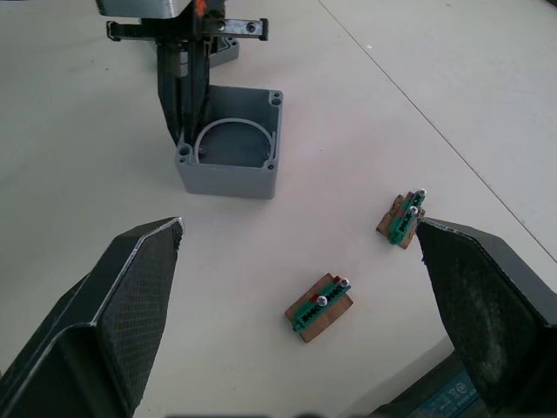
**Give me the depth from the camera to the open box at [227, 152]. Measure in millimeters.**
265 millimeters.

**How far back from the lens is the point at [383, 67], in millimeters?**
354 millimeters.

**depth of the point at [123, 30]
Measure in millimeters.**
205 millimeters.

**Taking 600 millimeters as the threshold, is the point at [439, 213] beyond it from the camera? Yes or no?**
No.

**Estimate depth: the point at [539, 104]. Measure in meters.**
0.346 meters.

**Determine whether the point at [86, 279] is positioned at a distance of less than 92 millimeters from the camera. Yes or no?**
Yes.

